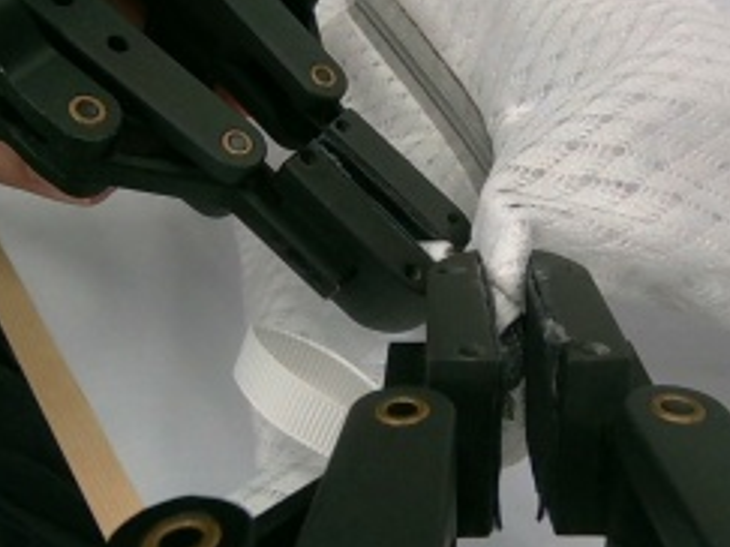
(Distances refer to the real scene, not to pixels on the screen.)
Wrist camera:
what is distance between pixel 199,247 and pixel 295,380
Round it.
Roughly 12 centimeters
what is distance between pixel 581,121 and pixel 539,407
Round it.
Roughly 6 centimeters
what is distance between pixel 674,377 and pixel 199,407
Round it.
Roughly 15 centimeters
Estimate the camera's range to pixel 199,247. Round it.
Roughly 25 centimeters
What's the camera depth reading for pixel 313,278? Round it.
Roughly 11 centimeters
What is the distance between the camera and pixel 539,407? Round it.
Roughly 8 centimeters
